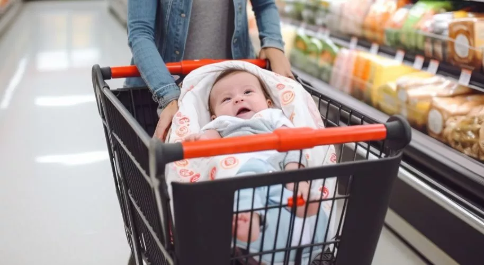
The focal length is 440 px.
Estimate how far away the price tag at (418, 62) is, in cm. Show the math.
Edges: (420, 55), (416, 69)
True size ≈ 7.5 cm
Size in pixels = √((420 − 416)² + (69 − 55)²) = 15 px
Distance = focal length × true size ÷ size in pixels = 440 × 7.5 ÷ 15 = 220.0 cm
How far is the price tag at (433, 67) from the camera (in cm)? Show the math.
Edges: (435, 59), (431, 73)
True size ≈ 7.2 cm
Size in pixels = √((435 − 431)² + (73 − 59)²) = 15 px
Distance = focal length × true size ÷ size in pixels = 440 × 7.2 ÷ 15 = 211.2 cm
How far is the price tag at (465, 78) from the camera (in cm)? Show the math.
Edges: (467, 69), (463, 84)
True size ≈ 7.4 cm
Size in pixels = √((467 − 463)² + (84 − 69)²) = 16 px
Distance = focal length × true size ÷ size in pixels = 440 × 7.4 ÷ 16 = 203.5 cm
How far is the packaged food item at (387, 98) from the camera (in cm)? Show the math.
Edges: (386, 82), (390, 115)
True size ≈ 18.8 cm
Size in pixels = √((390 − 386)² + (115 − 82)²) = 33 px
Distance = focal length × true size ÷ size in pixels = 440 × 18.8 ÷ 33 = 250.7 cm
